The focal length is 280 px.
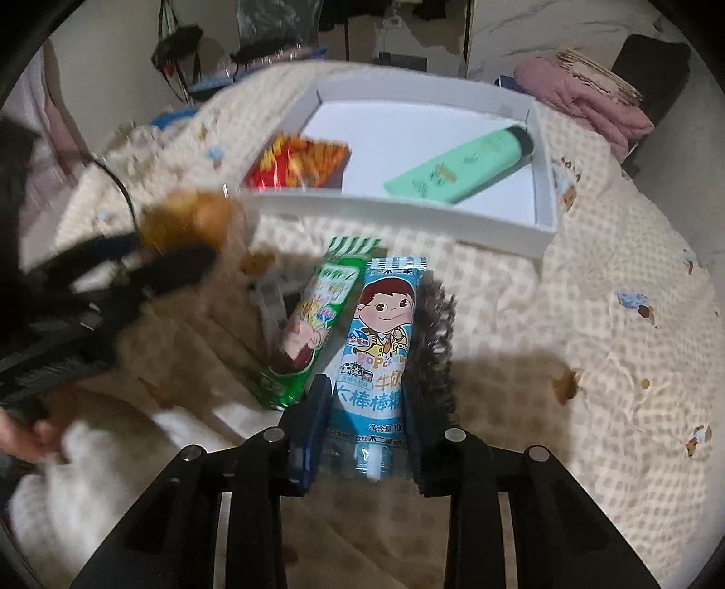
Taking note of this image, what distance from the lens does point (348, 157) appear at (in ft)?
0.765

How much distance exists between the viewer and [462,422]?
142mm

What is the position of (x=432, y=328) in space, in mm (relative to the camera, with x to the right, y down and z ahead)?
(41, 10, 166)

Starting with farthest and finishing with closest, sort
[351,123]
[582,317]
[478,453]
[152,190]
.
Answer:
[152,190] > [351,123] > [582,317] > [478,453]

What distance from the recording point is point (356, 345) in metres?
0.123

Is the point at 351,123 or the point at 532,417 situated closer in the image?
the point at 532,417

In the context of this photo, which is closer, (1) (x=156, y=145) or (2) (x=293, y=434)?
(2) (x=293, y=434)

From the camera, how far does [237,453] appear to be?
6.9cm

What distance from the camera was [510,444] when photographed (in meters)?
0.127

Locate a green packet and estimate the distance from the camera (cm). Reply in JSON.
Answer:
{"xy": [313, 330], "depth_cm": 16.9}

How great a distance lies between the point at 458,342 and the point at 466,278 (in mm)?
48

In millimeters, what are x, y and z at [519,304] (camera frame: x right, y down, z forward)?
(113, -6, 185)

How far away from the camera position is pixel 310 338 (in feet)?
0.547

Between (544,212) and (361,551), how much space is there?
227mm

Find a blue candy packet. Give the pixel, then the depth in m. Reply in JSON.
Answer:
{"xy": [380, 354], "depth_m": 0.119}

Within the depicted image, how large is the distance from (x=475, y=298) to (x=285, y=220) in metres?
0.164

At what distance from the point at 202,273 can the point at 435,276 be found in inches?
5.63

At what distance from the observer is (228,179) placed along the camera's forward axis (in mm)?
255

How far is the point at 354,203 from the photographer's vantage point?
186 millimetres
